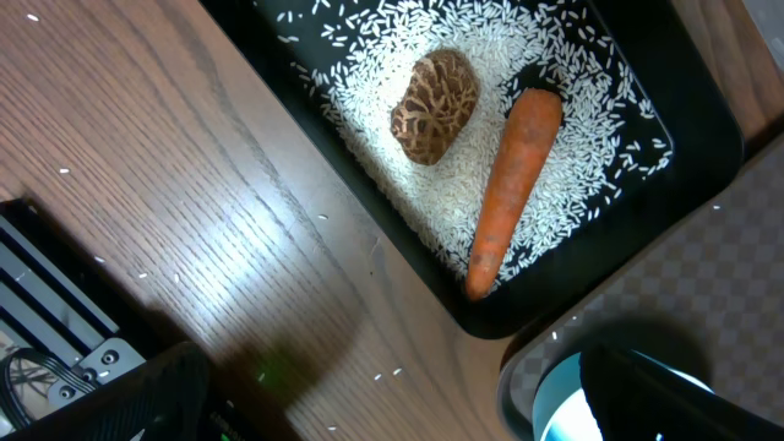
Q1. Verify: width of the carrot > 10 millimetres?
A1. Yes

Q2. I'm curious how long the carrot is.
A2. 136 millimetres

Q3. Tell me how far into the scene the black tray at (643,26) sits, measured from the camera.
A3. 218 millimetres

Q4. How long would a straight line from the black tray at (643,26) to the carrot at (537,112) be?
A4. 76 millimetres

